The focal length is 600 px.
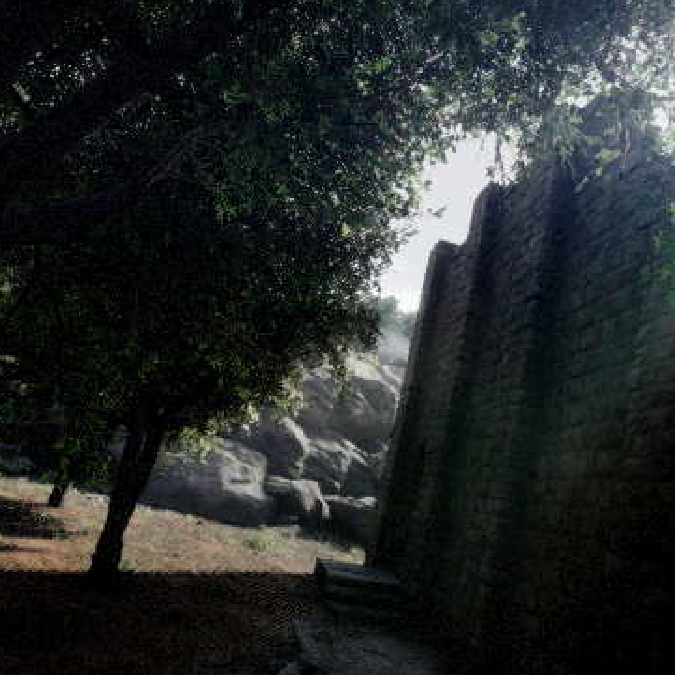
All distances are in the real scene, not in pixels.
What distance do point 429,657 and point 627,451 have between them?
743 cm

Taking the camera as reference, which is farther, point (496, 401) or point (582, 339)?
point (496, 401)

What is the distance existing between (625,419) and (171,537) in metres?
14.9

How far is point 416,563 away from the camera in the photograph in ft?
50.3

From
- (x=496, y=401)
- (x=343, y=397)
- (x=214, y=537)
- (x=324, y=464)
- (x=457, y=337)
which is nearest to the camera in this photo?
(x=496, y=401)

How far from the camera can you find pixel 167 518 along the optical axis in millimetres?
23125

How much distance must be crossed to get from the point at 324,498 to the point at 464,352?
55.0 feet

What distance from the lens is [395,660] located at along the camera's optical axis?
11795 mm

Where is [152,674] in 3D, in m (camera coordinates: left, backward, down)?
(2.79, -9.14, 5.11)

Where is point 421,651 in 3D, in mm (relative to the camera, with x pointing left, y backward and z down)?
(-1891, -12978, 7113)

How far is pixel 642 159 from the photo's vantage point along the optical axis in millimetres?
10577

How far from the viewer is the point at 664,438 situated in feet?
23.8

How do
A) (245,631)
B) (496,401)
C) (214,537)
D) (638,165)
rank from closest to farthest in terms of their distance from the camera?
(638,165)
(245,631)
(496,401)
(214,537)

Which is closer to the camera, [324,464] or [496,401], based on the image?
[496,401]

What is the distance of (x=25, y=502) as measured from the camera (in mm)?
19759

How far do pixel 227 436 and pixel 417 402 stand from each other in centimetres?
1367

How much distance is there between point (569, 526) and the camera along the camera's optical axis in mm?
9515

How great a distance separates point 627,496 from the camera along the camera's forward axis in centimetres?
762

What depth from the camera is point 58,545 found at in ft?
50.7

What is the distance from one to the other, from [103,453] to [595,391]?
77.6 ft

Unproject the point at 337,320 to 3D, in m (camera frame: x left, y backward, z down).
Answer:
(-0.03, -16.65, -0.44)

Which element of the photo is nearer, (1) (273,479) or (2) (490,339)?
(2) (490,339)

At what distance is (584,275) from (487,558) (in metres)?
5.91
